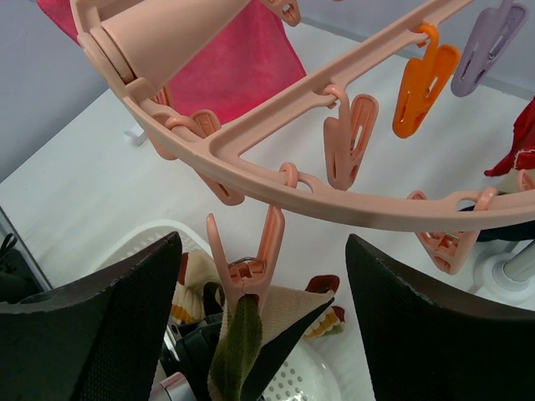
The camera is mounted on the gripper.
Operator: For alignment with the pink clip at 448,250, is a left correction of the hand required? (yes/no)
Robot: No.
